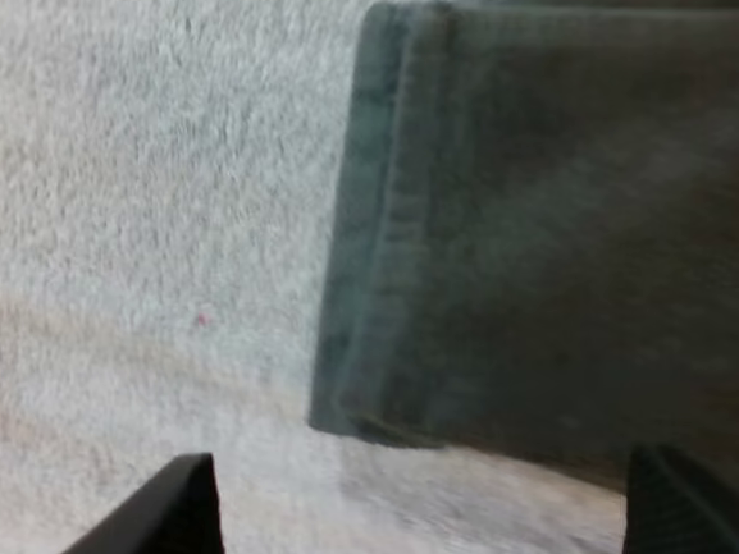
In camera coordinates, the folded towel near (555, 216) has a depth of 21.6 centimetres.
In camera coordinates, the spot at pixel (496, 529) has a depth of 24.3 centimetres.
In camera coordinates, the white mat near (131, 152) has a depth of 27.3 centimetres.
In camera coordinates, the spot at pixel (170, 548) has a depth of 9.2 centimetres.
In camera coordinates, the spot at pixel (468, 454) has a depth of 24.3 centimetres.
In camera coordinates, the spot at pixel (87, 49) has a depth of 27.4 centimetres.
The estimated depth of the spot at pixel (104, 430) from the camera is 28.8 centimetres.
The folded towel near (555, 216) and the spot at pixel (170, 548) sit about 15.2 centimetres from each other.
